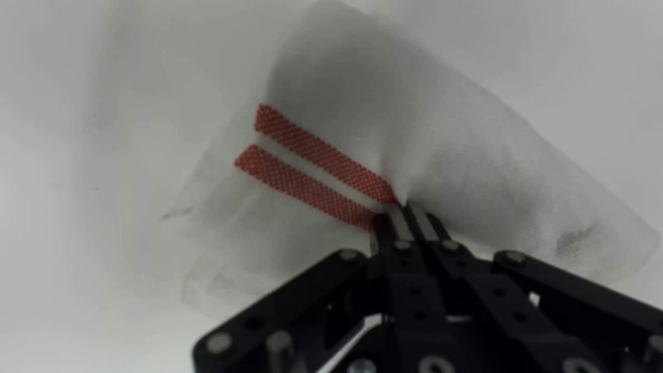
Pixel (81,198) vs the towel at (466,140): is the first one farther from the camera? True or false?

True.

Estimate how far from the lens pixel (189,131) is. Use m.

I'd say 0.169 meters.

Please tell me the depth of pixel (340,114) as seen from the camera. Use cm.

Approximately 15.5 centimeters.

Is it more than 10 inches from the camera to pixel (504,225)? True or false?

False.

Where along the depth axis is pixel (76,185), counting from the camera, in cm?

The depth is 18.5 centimeters.

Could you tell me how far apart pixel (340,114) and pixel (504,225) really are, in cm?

My estimate is 8.3 centimeters.

